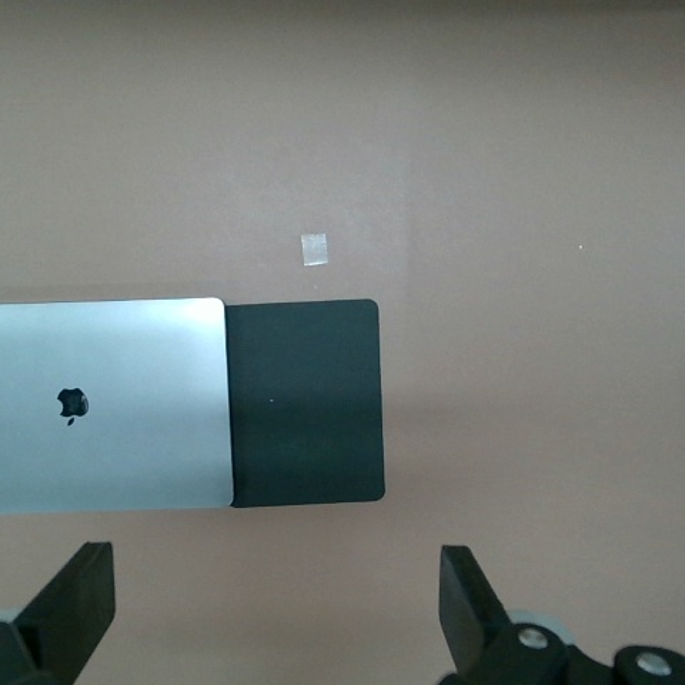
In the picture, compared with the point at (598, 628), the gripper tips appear higher.
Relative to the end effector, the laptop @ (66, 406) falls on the left.
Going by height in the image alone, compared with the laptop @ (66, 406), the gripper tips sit lower.
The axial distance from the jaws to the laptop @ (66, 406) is 377 millimeters.
